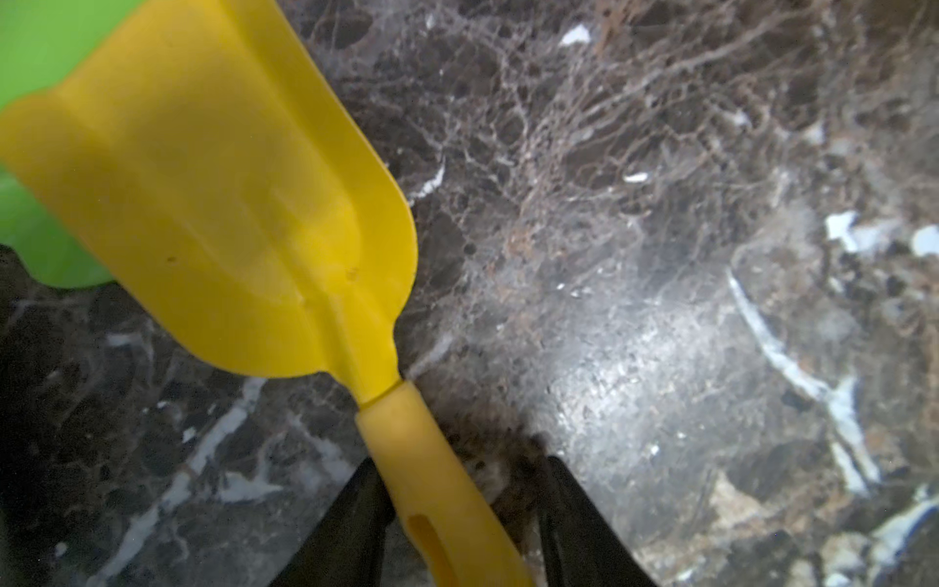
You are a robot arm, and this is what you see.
The lateral move that lines the hand up with the yellow shovel is 7.0 cm left.
The gripper's vertical error to the yellow shovel, expressed in its own frame, is 7.8 cm up.
In camera coordinates, the yellow shovel has a depth of 8.6 cm.
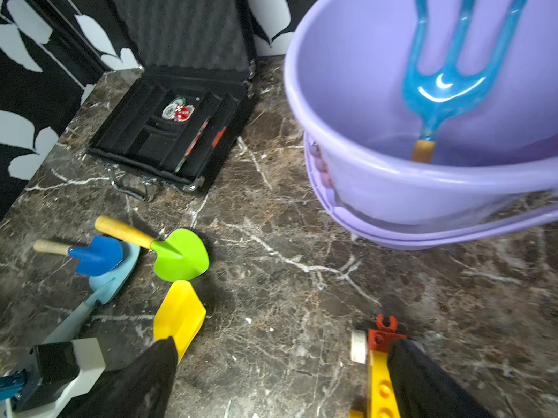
The lateral move that lines the hand up with the blue fork is 14.5 cm right.
The gripper's vertical error to the blue fork, expressed in its own frame, is 8.4 cm up.
In camera coordinates, the blue fork has a depth of 21.2 cm.
